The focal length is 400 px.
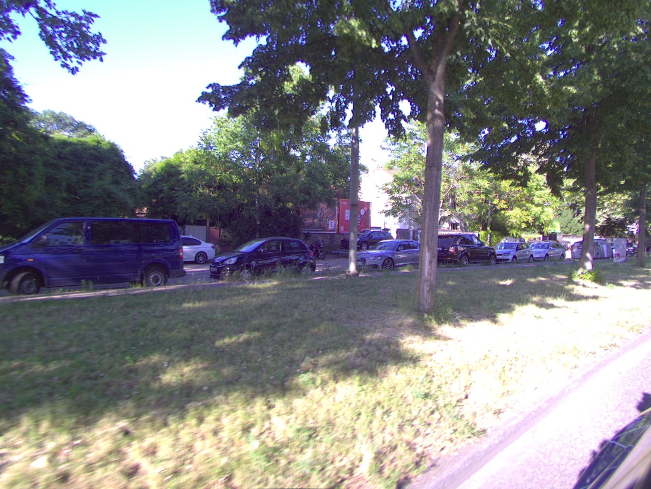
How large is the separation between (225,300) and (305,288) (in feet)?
6.71

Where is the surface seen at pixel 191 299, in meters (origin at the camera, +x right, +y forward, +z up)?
(-2.40, 7.10, -0.94)

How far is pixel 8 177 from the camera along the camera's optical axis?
1566 cm

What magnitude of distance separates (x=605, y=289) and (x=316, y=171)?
16794 millimetres

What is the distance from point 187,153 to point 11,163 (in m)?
9.52

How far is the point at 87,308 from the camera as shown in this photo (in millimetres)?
6074

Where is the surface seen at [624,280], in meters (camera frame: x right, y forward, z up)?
(9.27, 13.27, -1.07)

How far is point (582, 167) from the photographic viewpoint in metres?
16.2

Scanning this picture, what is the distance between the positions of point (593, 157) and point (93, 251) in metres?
17.0

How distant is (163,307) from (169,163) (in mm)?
22014

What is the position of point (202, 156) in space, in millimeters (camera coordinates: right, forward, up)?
(-7756, 24861, 5339)

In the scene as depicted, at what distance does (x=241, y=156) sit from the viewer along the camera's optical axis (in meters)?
26.9

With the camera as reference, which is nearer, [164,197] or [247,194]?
[164,197]

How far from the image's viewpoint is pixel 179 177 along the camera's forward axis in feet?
76.7

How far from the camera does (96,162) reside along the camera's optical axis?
2228 cm

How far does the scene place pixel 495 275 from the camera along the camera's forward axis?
13454 mm

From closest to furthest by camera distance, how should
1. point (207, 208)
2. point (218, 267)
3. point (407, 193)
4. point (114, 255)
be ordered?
point (114, 255)
point (218, 267)
point (207, 208)
point (407, 193)

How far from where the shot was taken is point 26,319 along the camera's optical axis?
529 centimetres

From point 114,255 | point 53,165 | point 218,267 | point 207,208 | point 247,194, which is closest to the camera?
point 114,255

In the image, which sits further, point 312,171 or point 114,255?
point 312,171

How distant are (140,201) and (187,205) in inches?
138

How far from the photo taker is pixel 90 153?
886 inches

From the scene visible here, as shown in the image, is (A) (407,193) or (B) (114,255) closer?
(B) (114,255)
